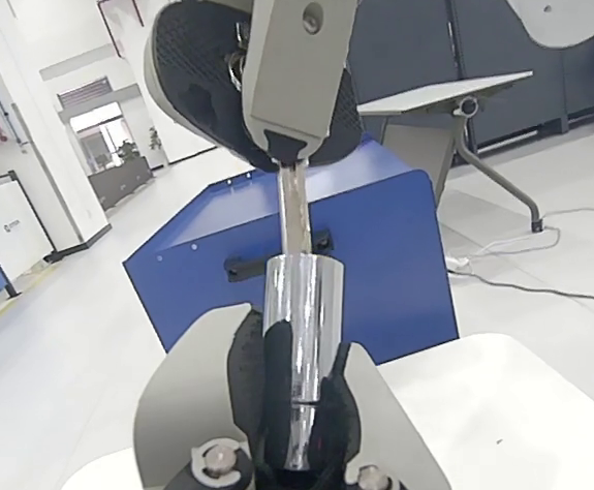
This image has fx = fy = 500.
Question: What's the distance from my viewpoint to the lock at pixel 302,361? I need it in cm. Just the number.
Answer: 11.2

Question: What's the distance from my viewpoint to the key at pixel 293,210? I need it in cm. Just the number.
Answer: 13.1

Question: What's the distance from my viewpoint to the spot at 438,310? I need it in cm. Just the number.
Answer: 66.2

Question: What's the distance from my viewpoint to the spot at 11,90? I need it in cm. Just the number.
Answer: 545.8

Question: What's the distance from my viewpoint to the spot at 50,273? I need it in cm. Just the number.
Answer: 566.6

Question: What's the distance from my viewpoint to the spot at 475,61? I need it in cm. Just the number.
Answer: 408.8

